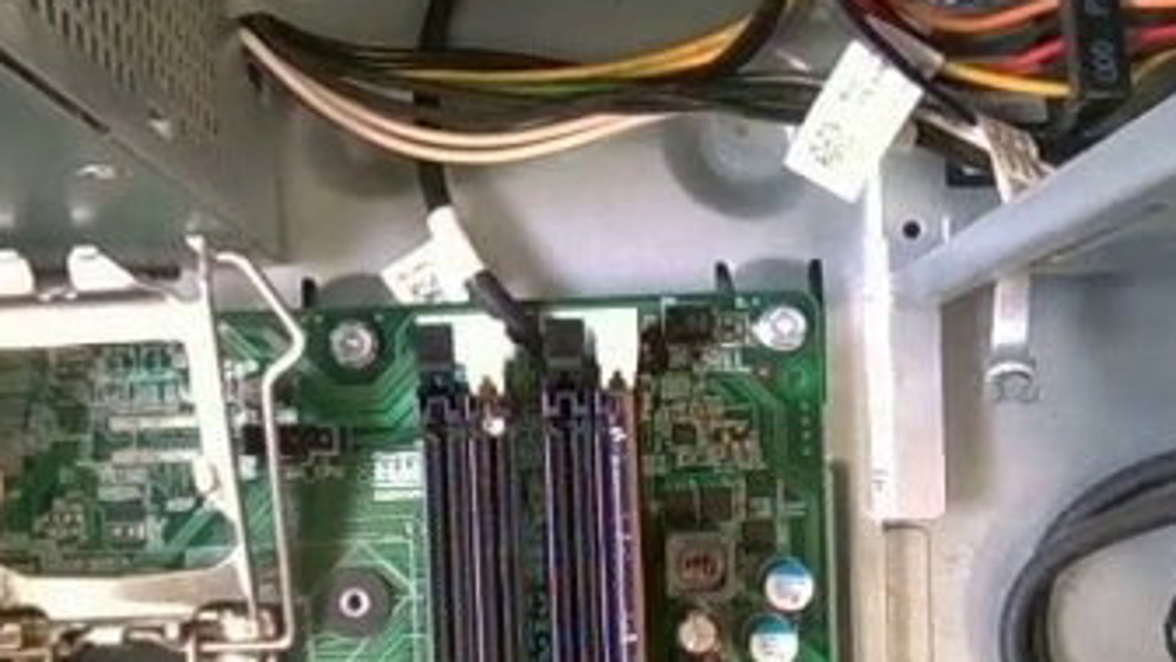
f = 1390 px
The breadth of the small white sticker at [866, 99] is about 13 mm.
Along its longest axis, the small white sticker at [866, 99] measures 20 mm.
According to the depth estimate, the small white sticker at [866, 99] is 205 mm from the camera.
